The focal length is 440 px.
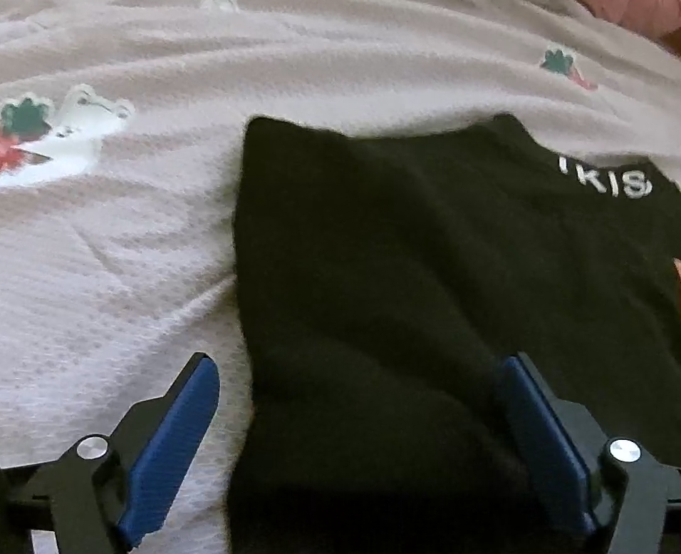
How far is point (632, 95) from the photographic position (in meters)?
0.346

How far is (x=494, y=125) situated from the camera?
0.242 metres

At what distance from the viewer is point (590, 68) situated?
0.349m

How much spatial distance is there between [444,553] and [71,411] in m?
0.123

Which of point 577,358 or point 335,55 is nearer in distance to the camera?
point 577,358

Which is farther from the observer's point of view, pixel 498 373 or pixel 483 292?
pixel 483 292

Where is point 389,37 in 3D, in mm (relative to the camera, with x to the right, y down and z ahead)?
(36, -181, 297)

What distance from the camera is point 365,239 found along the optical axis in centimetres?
16.4

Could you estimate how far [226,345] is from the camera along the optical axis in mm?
150

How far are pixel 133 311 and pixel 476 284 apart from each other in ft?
0.415

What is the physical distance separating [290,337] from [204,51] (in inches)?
8.21

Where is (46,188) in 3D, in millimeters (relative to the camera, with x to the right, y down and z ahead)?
(-138, -39, 169)

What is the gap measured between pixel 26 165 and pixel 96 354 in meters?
0.117

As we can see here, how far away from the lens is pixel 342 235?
165mm

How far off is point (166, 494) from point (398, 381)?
0.074 meters

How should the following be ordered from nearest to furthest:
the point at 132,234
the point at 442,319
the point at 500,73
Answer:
1. the point at 442,319
2. the point at 132,234
3. the point at 500,73

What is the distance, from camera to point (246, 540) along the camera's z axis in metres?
0.106

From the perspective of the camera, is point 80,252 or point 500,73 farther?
point 500,73

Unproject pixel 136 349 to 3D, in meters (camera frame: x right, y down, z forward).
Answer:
(-0.070, 0.025, 0.139)

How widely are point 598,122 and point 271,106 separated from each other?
9.81 inches

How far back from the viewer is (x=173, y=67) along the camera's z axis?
0.742 ft

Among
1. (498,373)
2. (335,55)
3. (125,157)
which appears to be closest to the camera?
(498,373)

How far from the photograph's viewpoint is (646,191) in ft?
0.811
